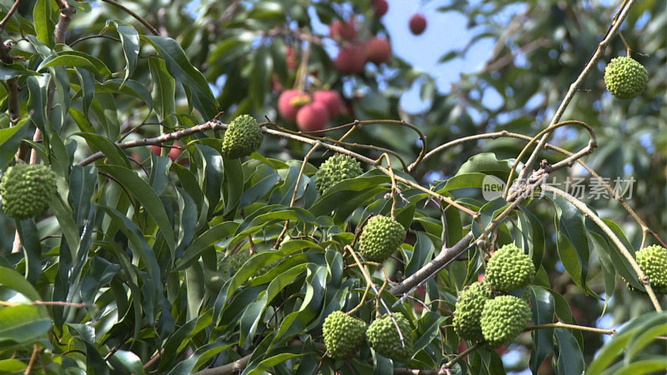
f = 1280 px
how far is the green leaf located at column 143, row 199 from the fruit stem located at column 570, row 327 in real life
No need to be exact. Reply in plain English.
It comes to 273 mm.

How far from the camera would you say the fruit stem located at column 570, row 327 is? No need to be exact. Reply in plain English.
The depth is 768 mm.

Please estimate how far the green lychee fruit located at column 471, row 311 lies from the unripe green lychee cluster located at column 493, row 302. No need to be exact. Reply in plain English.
Close to 23 mm.

